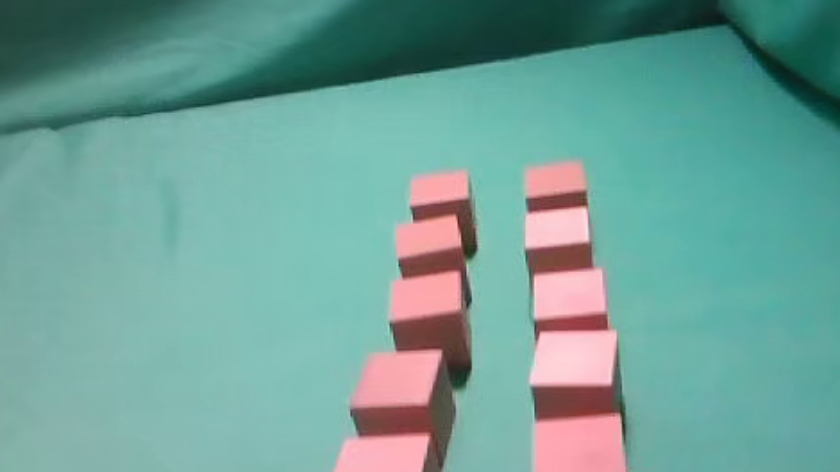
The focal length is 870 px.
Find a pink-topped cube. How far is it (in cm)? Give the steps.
Location: (403, 396)
Edges: (362, 379), (455, 412)
Apparent span = sqrt((455 - 362)**2 + (412 - 379)**2) = 99 px
True span ~ 3.8 cm
Distance = focal length * true span / apparent span = 870 * 3.8 / 99 = 33.4 cm
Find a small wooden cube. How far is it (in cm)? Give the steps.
Location: (426, 306)
Edges: (392, 329), (467, 319)
Apparent span = sqrt((467 - 392)**2 + (329 - 319)**2) = 76 px
True span ~ 3.1 cm
Distance = focal length * true span / apparent span = 870 * 3.1 / 76 = 35.5 cm
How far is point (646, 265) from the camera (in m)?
0.42
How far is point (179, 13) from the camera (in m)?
0.68
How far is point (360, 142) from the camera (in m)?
0.58
